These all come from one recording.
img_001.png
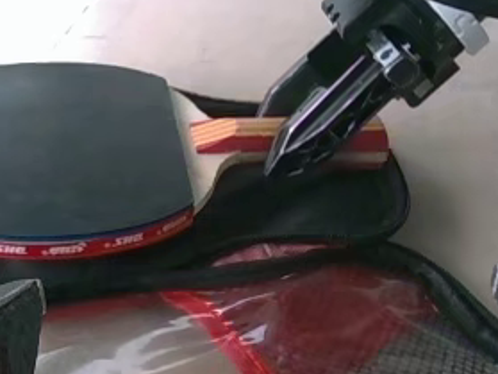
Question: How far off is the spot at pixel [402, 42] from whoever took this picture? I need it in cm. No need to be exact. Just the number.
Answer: 29

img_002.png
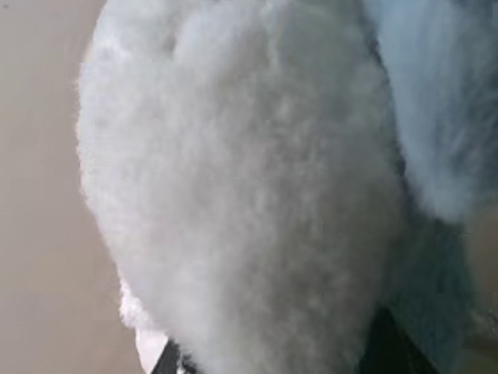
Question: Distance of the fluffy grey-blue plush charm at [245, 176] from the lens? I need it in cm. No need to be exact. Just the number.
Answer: 7

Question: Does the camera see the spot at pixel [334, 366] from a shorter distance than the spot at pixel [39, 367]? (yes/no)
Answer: Yes

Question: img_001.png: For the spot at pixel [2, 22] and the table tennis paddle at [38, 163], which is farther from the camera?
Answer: spot at pixel [2, 22]

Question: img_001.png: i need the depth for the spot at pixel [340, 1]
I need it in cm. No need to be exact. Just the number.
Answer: 31

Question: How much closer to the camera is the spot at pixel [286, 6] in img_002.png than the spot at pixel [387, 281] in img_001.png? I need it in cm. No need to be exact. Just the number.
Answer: 22

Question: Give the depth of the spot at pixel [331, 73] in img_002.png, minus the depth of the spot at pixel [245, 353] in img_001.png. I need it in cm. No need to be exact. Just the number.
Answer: -18

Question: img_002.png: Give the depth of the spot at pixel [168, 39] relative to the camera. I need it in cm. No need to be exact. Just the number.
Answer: 8

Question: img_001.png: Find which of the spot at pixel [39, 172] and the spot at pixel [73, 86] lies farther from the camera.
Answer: spot at pixel [73, 86]

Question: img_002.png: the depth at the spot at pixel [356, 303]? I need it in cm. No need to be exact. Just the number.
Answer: 7

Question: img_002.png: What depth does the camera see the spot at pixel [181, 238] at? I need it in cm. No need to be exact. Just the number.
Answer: 7

